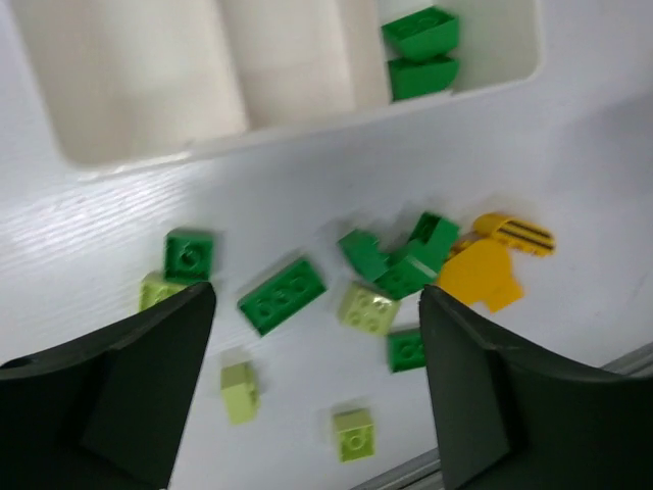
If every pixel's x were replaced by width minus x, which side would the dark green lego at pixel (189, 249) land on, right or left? right
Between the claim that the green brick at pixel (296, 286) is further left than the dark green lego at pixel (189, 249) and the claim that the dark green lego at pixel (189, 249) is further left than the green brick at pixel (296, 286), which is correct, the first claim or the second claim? the second claim
